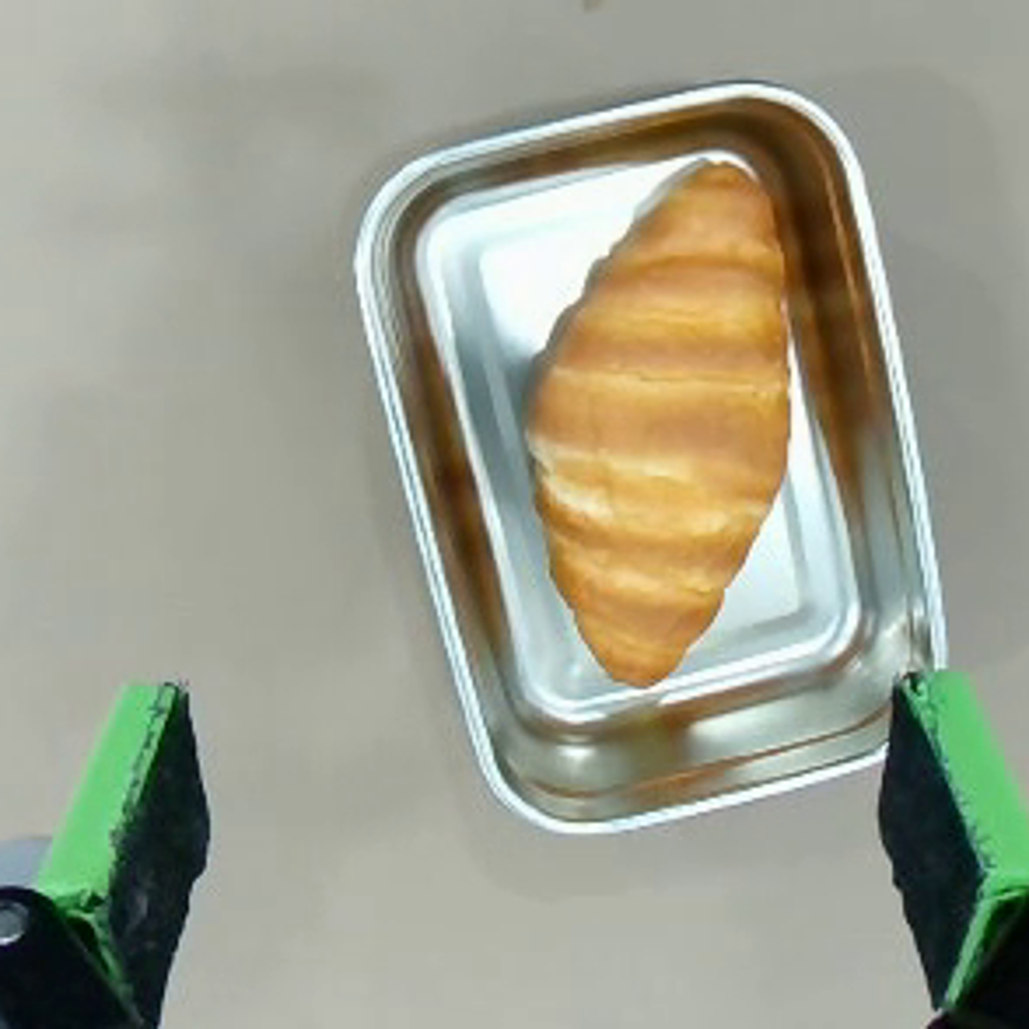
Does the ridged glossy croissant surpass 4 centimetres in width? yes
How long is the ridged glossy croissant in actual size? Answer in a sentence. Measured end to end, the ridged glossy croissant is approximately 13.1 centimetres.
